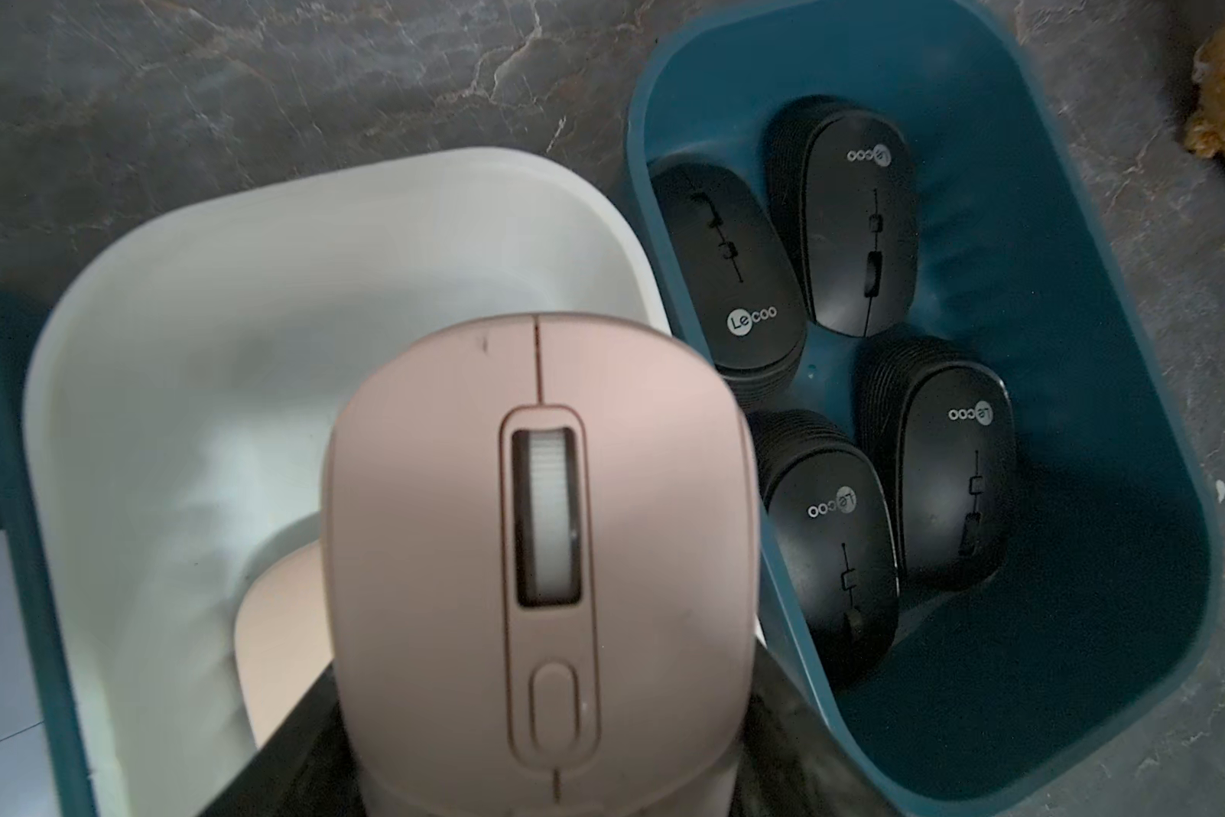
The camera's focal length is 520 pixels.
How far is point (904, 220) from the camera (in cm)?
21.4
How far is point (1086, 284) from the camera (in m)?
0.18
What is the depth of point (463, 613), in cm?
5.9
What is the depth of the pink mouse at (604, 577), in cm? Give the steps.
Physical size ~ 5.1 cm
Opposite edges: (325, 577), (756, 577)
Size in pixels = 756 - 325 = 431 px
Depth = focal length * physical size / size in pixels = 520 * 5.1 / 431 = 6.2 cm
